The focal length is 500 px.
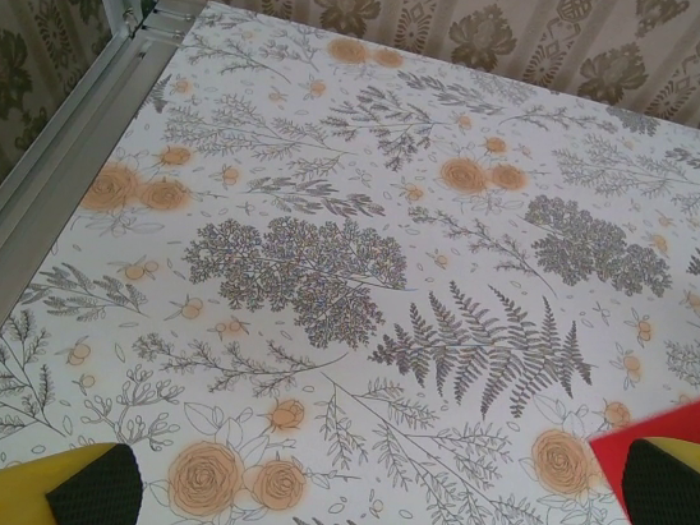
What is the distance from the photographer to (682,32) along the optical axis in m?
0.457

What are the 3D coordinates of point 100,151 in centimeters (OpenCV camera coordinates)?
(-19.5, -8.7, 39.9)

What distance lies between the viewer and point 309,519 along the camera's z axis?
269mm

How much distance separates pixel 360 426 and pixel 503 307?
14.0cm

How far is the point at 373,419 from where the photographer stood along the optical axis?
0.303 meters

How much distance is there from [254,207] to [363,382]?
0.512 ft

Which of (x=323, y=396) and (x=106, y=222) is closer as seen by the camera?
(x=323, y=396)

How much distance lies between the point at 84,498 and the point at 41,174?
37.5cm

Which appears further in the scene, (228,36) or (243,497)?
(228,36)

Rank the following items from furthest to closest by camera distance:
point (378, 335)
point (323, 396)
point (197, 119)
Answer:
point (197, 119) → point (378, 335) → point (323, 396)

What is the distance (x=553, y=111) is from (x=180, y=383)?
0.427m

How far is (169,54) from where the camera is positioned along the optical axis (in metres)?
0.481

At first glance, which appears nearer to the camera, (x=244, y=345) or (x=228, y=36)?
(x=244, y=345)

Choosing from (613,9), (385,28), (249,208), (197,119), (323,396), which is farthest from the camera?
(385,28)

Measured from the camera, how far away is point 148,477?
10.65 inches

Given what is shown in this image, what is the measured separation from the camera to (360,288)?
35.4 centimetres

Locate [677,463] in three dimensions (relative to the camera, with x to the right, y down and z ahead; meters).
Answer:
(0.052, 0.032, 0.074)

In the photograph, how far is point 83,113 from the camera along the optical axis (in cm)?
42.6

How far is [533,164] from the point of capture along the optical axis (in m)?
0.450

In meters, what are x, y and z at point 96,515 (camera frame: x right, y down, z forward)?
(-0.042, 0.042, 0.082)

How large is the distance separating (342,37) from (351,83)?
70 millimetres

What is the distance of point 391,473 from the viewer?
287 millimetres

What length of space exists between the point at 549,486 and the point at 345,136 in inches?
12.23
